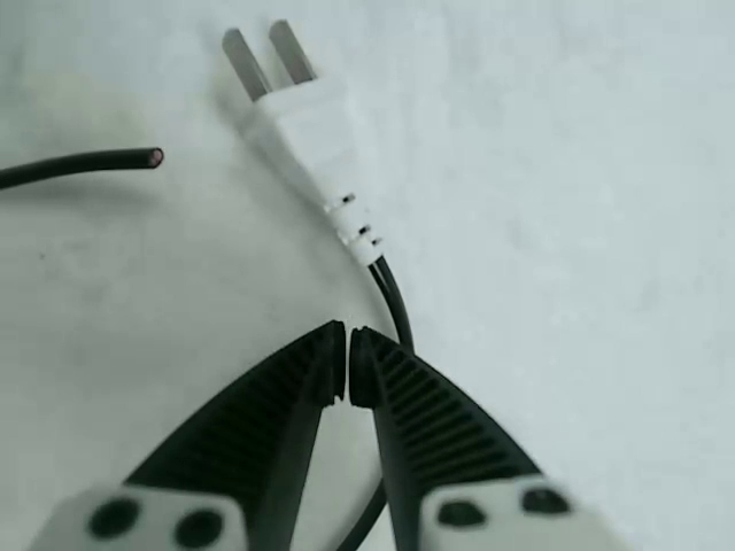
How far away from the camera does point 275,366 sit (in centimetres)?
11.0

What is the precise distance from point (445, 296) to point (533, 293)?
0.88 inches

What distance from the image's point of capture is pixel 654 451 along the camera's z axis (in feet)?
0.468

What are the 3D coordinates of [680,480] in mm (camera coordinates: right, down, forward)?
(89, 59, 145)

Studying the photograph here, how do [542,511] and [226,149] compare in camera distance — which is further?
[226,149]

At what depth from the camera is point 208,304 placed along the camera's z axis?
12.9 centimetres

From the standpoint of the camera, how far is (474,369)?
13.6cm

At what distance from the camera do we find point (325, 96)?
0.349ft

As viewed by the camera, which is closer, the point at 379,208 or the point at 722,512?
the point at 379,208

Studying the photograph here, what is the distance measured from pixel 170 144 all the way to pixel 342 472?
9.4 centimetres

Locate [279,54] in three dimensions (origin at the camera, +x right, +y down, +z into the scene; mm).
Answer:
(-17, -45, 110)

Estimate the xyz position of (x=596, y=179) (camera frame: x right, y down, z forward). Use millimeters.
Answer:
(57, -21, 126)

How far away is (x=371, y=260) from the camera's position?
0.368 feet

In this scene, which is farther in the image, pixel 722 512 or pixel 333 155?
pixel 722 512

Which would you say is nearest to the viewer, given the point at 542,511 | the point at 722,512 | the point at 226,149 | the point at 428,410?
the point at 542,511

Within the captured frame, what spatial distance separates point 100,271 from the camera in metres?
0.126

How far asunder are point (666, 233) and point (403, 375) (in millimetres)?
76

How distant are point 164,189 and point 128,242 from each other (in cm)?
1.6

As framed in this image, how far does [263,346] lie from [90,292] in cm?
4.4

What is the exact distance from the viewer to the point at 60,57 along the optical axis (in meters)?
0.115

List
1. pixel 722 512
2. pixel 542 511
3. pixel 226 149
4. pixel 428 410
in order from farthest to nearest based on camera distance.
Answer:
pixel 722 512 → pixel 226 149 → pixel 428 410 → pixel 542 511

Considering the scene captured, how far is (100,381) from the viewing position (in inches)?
5.24

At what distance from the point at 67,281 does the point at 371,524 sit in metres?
0.101
